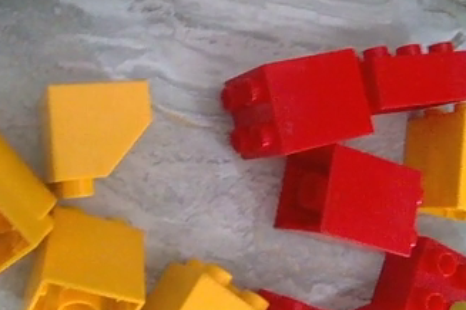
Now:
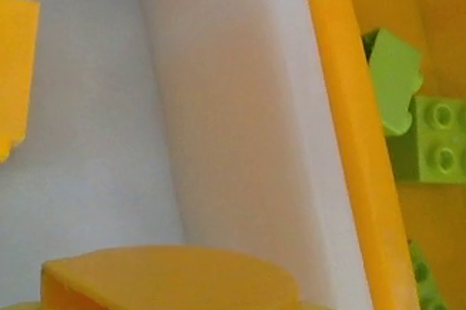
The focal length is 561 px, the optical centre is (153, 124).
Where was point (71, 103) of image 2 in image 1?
out of view
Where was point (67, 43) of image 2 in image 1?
out of view
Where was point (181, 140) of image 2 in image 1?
out of view
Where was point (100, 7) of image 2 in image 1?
out of view
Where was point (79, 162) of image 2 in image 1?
out of view
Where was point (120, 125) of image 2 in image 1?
out of view
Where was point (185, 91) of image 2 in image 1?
out of view
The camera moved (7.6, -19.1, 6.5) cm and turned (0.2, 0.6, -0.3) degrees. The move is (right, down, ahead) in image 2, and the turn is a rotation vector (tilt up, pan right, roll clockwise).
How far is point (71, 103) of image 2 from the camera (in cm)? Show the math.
Match in image 1: out of view, so can't triangulate
Depth by eye ≈ 18.2 cm
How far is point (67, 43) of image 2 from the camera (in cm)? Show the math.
Match in image 1: out of view, so can't triangulate
Depth by eye ≈ 18.3 cm
